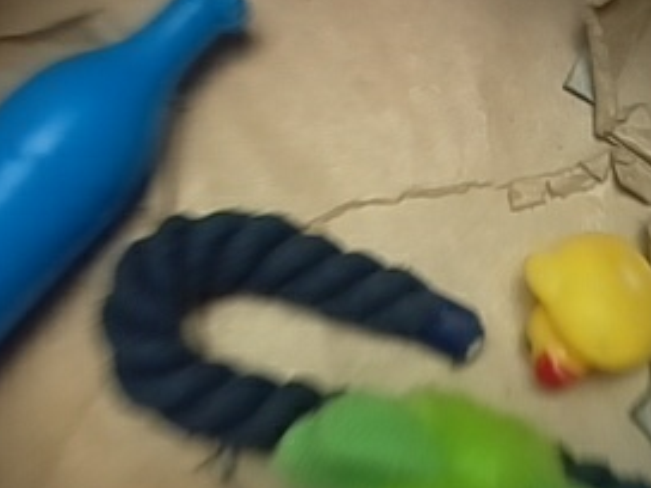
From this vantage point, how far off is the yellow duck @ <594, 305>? about 16.8cm
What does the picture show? A slightly blurry view of a shiny blue bottle-shaped object, a thick dark blue rope with a green piece on it, and a yellow toy with a red tip, all on creased brown paper.
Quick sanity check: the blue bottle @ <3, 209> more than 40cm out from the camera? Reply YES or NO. NO
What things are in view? Blue bottle-shaped object, dark rope, green object, yellow toy, brown paper.
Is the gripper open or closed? The gripper can't be clearly made out in the photo, so I can't tell.
